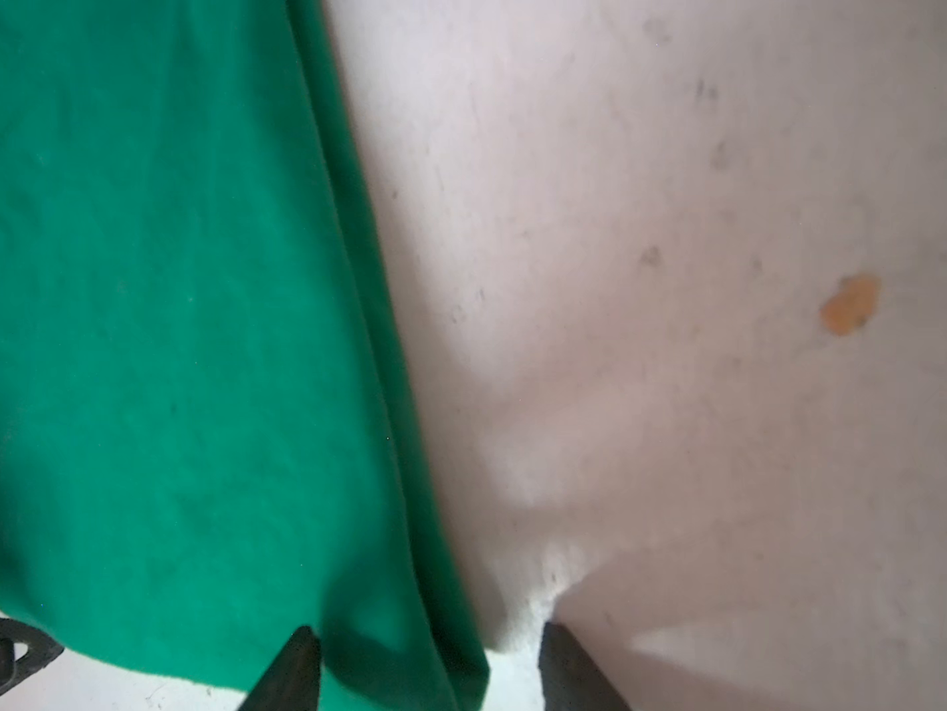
Keeping the small orange crumb where it is, which way must the cloth at (124, 227) be moved to reach it, right or left?
right
The cloth at (124, 227) is fixed. To meet it, should the small orange crumb go farther from the camera or closer to the camera? Reply with one of those two words.
farther
Which vertical direction in the image takes the gripper toward the cloth at (124, 227), down or up?
up
